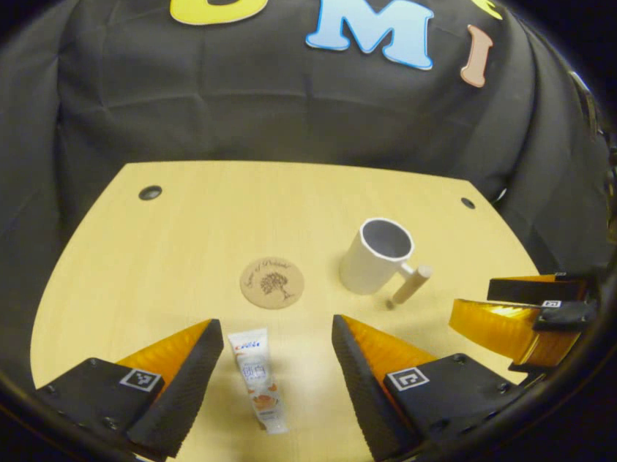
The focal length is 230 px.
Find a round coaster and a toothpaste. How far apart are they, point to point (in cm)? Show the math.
Round coaster: pixel (273, 278), depth ≈ 34.6 cm
Toothpaste: pixel (247, 342), depth ≈ 25.8 cm
Gap in the image plane ≈ 8.3 cm
Depth gap = 34.6 - 25.8 = 8.8 cm
Total distance = √(gap in the image plane² + depth gap²) = √(8.3² + 8.8²) = 12.1 cm
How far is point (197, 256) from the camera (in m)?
0.368
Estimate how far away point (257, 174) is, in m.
0.594
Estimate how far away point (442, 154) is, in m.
0.718
